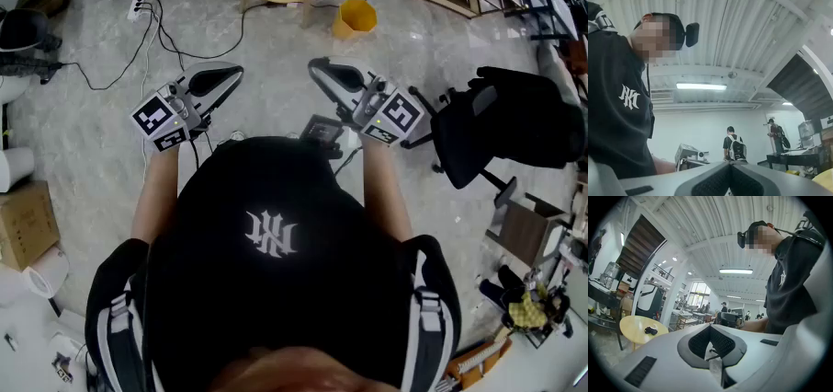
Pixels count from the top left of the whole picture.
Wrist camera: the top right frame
[INFO] closer: the spot at (664, 113) or the spot at (687, 68): The spot at (687, 68).
[INFO] closer: the spot at (759, 131) or the spot at (806, 153): The spot at (806, 153).
[INFO] closer: the spot at (695, 54) or the spot at (765, 82): The spot at (695, 54).
[INFO] spatial distance the spot at (687, 68) to the spot at (759, 131): 3.21 meters.
[INFO] the spot at (688, 72) range from camera: 1.98 meters.
